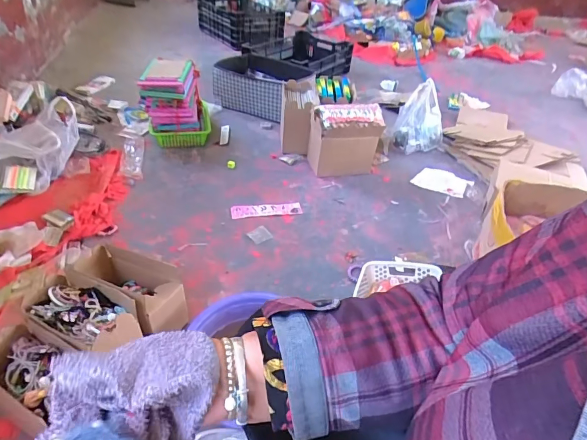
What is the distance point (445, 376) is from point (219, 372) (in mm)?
168

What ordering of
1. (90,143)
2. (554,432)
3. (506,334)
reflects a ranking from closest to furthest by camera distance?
(554,432)
(506,334)
(90,143)

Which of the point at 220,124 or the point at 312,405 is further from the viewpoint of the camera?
the point at 220,124

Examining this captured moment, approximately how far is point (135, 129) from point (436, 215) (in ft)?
4.396

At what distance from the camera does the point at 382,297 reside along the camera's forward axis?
0.352 metres

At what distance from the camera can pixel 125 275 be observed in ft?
2.983

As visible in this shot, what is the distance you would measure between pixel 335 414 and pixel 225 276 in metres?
0.789

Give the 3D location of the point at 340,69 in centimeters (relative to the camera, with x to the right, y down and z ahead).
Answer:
(29.4, -94.2, 244.1)

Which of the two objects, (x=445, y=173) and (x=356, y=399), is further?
(x=445, y=173)

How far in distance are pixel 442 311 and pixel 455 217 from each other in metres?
1.137

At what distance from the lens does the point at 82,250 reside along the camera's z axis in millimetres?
1049

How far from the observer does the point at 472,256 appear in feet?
3.934

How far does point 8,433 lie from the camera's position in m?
0.710

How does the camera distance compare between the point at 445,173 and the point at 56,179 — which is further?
the point at 445,173

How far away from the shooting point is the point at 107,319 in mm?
725

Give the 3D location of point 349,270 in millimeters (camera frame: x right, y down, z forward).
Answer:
(159, 143, 1109)

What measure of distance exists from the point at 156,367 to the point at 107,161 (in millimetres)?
1395

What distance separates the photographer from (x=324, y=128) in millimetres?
1387

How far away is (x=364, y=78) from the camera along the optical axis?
2.571 meters

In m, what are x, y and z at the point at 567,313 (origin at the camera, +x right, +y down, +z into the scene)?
(0.139, 0.048, 0.200)

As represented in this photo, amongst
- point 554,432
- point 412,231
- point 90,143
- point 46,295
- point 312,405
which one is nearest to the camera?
point 554,432

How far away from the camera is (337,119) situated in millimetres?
1381

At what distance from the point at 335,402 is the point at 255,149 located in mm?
1430
